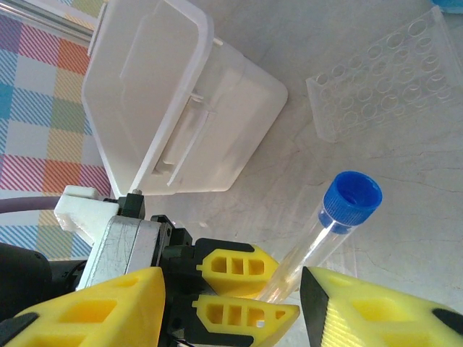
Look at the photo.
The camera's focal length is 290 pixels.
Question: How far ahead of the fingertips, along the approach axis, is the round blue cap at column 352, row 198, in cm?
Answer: 1.0 centimetres

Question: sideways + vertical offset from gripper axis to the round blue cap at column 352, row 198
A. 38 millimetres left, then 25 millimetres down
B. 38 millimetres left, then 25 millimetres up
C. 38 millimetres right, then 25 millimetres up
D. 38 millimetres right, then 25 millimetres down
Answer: C

